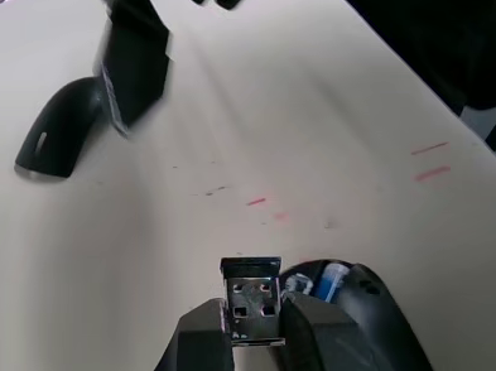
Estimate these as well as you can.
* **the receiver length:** 2 centimetres
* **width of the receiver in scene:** 1 centimetre
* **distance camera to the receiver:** 10 centimetres
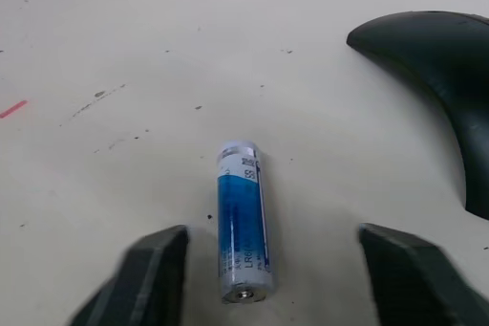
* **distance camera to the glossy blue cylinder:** 10 centimetres
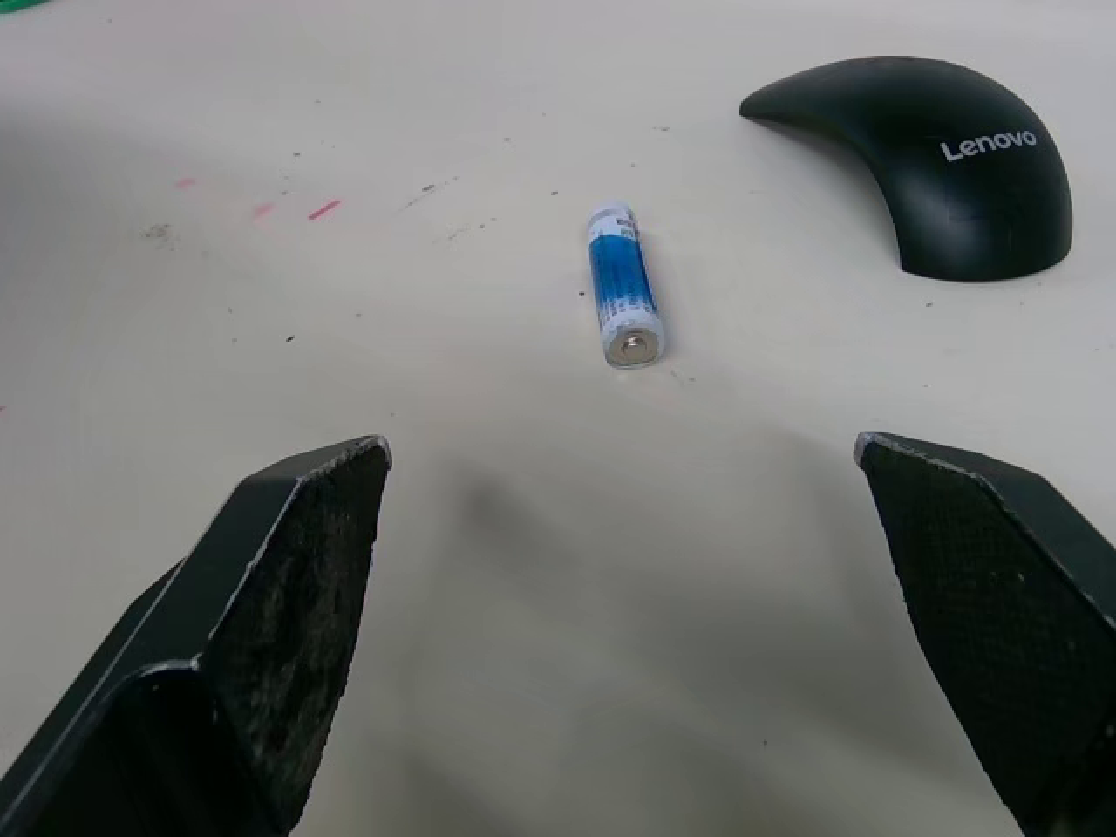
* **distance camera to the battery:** 15 centimetres
